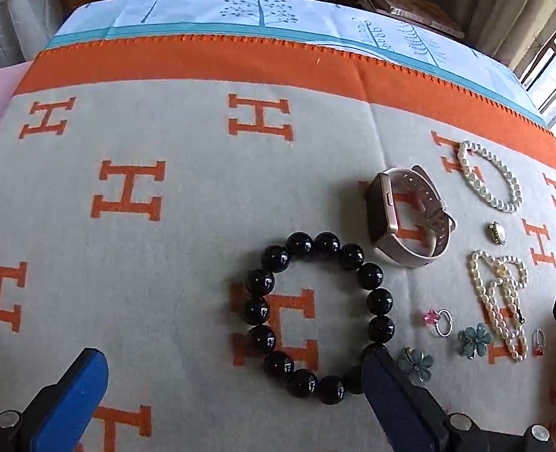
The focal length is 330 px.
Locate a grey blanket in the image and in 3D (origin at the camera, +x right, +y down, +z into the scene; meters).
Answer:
(180, 223), at (-0.056, -0.002, 0.183)

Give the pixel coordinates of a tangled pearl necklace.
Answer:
(497,302)

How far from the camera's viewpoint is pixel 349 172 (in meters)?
0.219

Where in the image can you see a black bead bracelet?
(320, 318)

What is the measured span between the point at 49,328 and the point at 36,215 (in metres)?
0.078

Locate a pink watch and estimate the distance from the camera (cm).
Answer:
[407,217], 21.1 cm

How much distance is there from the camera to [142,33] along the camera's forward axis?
0.271m

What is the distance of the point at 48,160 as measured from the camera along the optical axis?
189mm

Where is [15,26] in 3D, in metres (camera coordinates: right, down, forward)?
(-0.829, -0.724, 0.667)

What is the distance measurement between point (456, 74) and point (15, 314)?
0.489 m

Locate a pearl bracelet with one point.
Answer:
(492,175)

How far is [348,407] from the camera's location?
0.152m

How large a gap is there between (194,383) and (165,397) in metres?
0.017

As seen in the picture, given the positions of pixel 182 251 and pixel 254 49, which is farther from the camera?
pixel 254 49

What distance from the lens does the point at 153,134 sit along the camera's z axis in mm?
209

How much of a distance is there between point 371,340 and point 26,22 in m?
1.269

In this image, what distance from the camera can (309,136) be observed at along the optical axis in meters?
0.228

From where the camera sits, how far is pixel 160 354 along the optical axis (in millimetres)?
149

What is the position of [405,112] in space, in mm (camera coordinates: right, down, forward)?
(115, -102, 263)

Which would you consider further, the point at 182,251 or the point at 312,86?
the point at 312,86

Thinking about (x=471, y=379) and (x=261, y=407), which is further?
(x=471, y=379)

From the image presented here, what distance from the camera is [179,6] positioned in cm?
30.5
